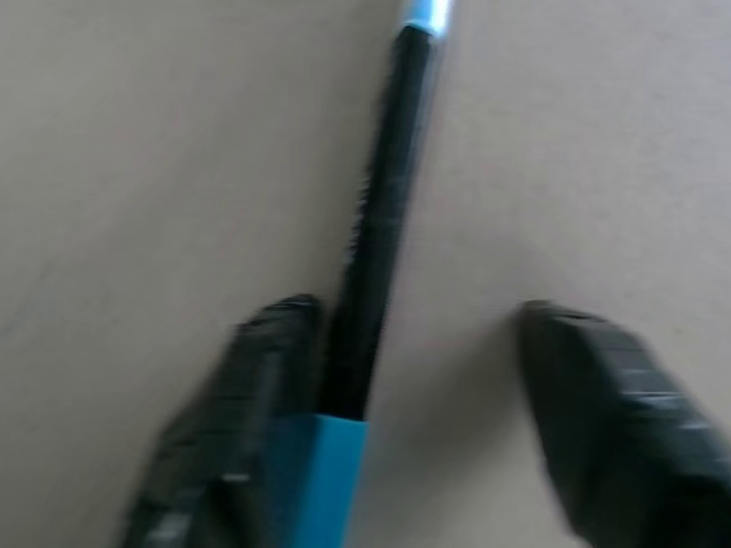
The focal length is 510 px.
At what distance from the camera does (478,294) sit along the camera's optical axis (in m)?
0.099

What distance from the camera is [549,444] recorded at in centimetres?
8.8

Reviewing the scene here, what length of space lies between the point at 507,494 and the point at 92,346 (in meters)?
0.081

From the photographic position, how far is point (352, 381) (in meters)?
0.094

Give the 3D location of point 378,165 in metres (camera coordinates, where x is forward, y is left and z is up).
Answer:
(0.098, -0.002, 0.021)

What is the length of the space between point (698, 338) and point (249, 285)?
8.9 centimetres

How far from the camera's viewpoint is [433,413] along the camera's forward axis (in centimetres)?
9.4

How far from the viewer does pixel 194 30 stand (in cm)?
10.7

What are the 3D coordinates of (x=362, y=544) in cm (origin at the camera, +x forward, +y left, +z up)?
(8.9, 0.0, -4.8)

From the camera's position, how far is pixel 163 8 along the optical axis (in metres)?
0.108

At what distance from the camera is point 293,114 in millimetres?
103

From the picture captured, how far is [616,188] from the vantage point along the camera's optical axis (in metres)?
0.105

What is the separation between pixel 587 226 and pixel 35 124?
115 millimetres

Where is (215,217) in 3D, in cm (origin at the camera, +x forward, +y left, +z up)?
(10.0, 3.0, 1.1)

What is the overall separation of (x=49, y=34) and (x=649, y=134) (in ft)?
0.427

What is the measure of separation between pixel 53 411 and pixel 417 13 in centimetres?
10.5

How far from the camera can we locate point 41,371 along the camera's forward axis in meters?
0.094

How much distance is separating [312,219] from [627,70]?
76 mm
